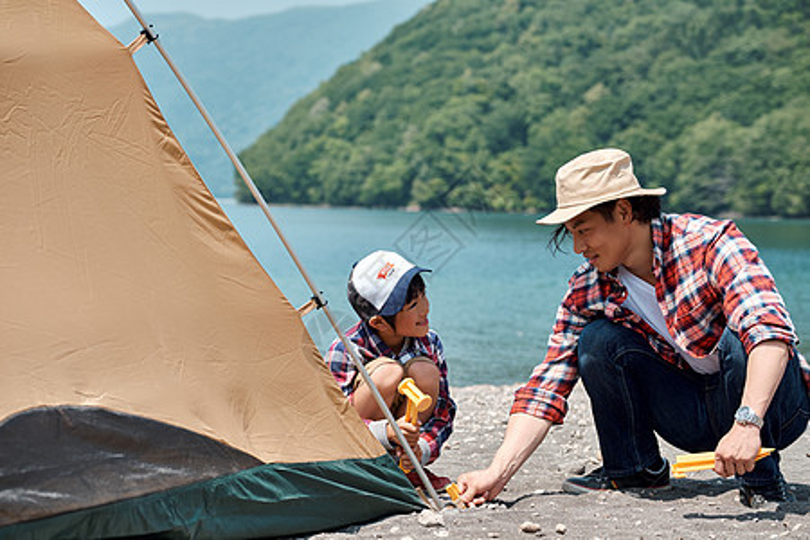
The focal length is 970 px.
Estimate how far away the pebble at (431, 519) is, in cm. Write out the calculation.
Edges: (417, 518), (443, 518)
Actual size ~ 9.6 cm
Size in the image = 443 - 417 = 26 px
Distance from the camera = focal length * actual size / size in the image = 970 * 9.6 / 26 = 358.2 cm
